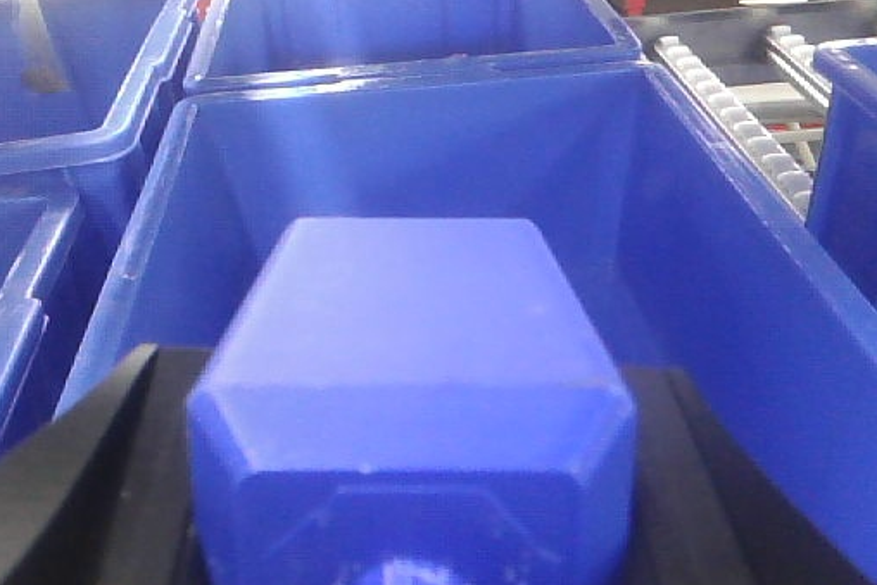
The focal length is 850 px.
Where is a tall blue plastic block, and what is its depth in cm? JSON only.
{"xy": [413, 409], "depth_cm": 7.7}
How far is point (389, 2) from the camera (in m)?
1.020
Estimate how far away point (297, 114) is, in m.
0.616
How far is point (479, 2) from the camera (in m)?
1.027
